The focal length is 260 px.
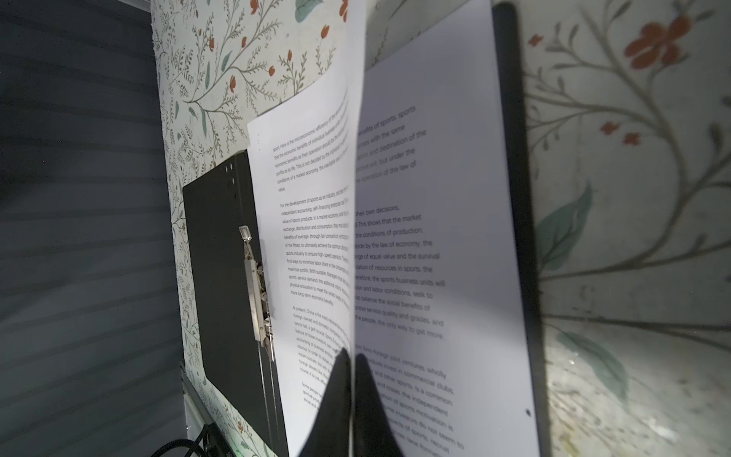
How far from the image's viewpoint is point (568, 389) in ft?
0.323

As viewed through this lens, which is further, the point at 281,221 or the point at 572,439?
the point at 281,221

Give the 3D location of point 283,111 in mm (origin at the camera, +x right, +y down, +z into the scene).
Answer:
(-57, -85, 211)

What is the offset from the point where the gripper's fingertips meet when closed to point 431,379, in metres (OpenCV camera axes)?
(0.043, 0.028, 0.042)

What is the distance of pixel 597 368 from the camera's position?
0.092 metres

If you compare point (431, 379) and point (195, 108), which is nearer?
point (431, 379)

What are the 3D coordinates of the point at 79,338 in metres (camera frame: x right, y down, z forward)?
(-0.507, 0.202, 0.475)

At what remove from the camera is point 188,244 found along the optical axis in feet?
1.430

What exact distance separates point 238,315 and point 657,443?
0.331 meters

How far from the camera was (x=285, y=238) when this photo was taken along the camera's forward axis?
0.223 m

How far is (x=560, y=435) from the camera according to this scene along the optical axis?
0.333 feet

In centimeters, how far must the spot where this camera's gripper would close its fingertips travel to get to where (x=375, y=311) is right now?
6.7

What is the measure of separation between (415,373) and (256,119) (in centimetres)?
23.2

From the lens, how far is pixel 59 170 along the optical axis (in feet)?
1.452

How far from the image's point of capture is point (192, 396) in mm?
533

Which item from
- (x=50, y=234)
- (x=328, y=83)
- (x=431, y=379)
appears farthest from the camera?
(x=50, y=234)

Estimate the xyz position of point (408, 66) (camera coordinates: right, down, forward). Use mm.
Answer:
(28, -74, 130)

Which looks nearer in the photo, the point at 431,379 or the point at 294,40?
the point at 431,379

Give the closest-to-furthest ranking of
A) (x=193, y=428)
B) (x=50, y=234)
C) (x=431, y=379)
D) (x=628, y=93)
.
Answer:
(x=628, y=93)
(x=431, y=379)
(x=50, y=234)
(x=193, y=428)

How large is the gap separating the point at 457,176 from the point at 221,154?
0.949ft

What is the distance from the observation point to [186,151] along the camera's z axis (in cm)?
40.5

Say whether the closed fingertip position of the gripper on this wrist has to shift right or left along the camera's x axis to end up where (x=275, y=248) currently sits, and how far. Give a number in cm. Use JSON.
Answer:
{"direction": "left", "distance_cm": 7.1}

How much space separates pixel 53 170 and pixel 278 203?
0.499 meters

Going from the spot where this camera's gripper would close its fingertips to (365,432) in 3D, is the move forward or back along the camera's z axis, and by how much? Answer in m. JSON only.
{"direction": "back", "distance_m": 0.032}

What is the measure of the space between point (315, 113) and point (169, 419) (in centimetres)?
75.4

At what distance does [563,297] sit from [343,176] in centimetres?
12.5

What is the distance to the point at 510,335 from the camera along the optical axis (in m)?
0.109
